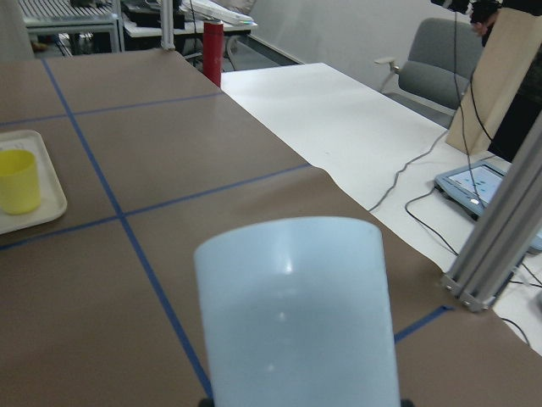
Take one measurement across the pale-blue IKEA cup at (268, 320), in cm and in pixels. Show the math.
True size ≈ 6.5 cm
Endpoints: (204, 328), (389, 307)
Size in pixels = √((389 − 204)² + (328 − 307)²) = 186 px
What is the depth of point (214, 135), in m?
0.896
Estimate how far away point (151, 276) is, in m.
0.555
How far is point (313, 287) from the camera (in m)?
0.123
